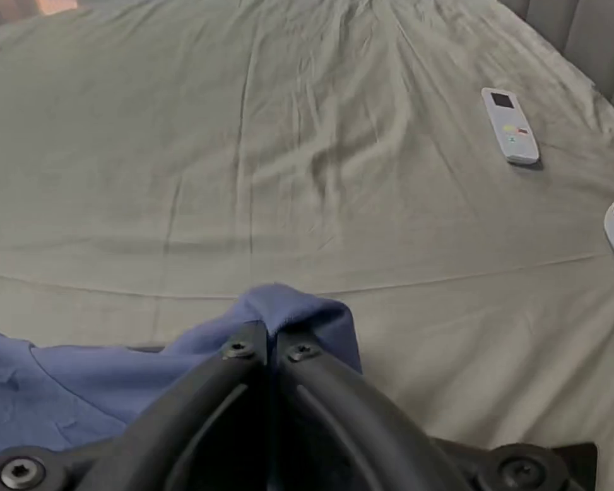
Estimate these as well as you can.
the surface at (417, 14) depth estimate:
60.4 cm
camera range to the surface at (358, 466):
6.0 cm
the surface at (536, 102) depth from viewpoint:
43.6 cm
measured depth of the surface at (399, 205):
33.4 cm
nearest pick (the surface at (67, 305), the surface at (501, 440)):
The surface at (501, 440)
the surface at (174, 412) z distance from camera:
6.7 cm
